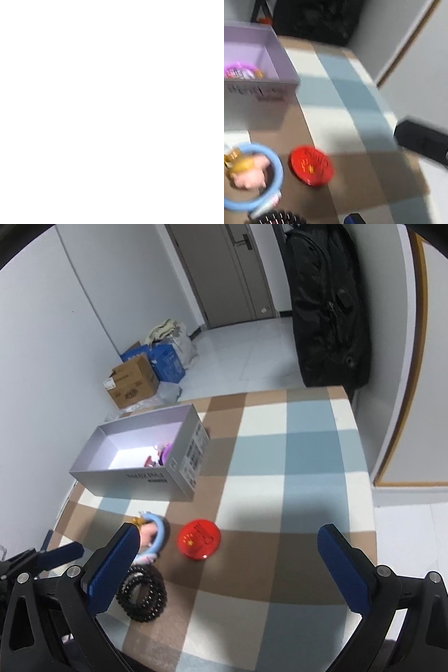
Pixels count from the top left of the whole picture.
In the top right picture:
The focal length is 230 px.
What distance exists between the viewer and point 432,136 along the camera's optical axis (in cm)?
11.2

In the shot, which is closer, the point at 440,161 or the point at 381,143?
the point at 440,161

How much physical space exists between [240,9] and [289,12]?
1076mm

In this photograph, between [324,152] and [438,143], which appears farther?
[324,152]

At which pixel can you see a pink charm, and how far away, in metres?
(243,176), 0.140 metres

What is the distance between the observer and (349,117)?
0.908ft

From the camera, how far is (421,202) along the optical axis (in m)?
0.239

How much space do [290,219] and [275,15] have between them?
2.011 ft

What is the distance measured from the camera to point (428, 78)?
1.886 ft

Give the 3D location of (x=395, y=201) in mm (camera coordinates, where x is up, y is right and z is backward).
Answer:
(-88, 67, -220)

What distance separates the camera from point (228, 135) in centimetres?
18.1

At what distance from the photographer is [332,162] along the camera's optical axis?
215mm

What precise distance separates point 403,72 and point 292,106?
36.6 cm

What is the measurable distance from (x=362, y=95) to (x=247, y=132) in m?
0.184

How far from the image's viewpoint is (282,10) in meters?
0.560

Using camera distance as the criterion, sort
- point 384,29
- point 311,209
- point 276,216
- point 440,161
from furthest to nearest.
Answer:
point 384,29 > point 311,209 > point 276,216 > point 440,161

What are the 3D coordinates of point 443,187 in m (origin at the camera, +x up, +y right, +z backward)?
(-0.330, 0.564, -1.006)

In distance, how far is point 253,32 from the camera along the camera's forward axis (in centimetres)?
22.1
